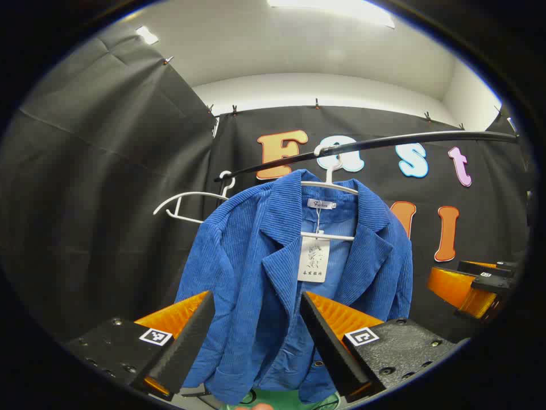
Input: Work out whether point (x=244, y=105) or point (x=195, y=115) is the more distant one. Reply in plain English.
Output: The more distant is point (x=244, y=105).
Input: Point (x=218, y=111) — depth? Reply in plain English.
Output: The camera is 1.044 m from point (x=218, y=111).
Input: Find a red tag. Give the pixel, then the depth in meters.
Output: I can't see the red tag here.
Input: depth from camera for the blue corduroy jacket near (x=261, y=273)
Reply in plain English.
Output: It's roughly 0.231 m from the lens.
